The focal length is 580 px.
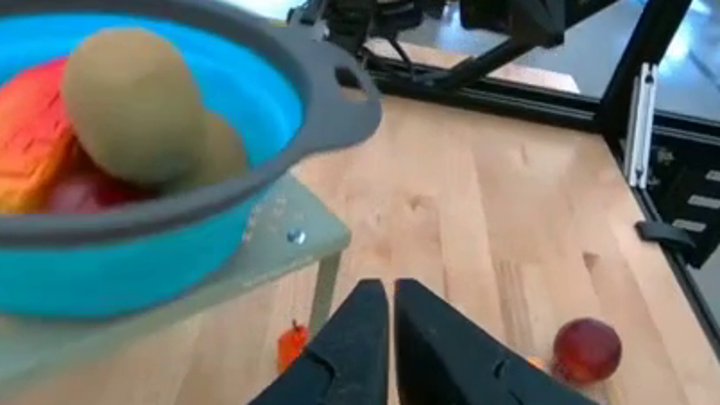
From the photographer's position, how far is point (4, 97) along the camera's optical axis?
9.16 inches

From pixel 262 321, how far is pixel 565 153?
462 millimetres

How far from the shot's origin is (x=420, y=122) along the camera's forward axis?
718mm

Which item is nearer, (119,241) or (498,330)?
(119,241)

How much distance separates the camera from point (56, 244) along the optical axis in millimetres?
156

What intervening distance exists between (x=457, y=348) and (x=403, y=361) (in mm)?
18

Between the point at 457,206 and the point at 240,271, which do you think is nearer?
the point at 240,271

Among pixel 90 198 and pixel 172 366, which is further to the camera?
pixel 172 366

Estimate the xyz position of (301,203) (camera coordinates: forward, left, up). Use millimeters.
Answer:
(312, 32, 0)

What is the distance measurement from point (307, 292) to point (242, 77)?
22.1cm

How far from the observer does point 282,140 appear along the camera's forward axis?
262 millimetres

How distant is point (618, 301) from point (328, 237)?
0.346 meters

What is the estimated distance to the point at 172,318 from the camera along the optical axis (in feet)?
0.815

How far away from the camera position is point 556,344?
44.3 centimetres

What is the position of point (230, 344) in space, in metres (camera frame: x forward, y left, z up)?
(0.414, 0.094, -0.102)

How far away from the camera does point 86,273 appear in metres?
0.188

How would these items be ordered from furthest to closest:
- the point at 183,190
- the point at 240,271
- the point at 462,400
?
the point at 240,271 → the point at 183,190 → the point at 462,400

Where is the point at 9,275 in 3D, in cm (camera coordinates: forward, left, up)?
(18.3, 11.4, -2.4)

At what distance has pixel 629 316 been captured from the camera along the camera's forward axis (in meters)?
0.516

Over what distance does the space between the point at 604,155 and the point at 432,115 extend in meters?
0.220

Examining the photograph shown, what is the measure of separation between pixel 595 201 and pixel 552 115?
0.552 feet

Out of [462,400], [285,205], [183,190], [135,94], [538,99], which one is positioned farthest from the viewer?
[538,99]

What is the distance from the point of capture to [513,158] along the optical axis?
0.691 m
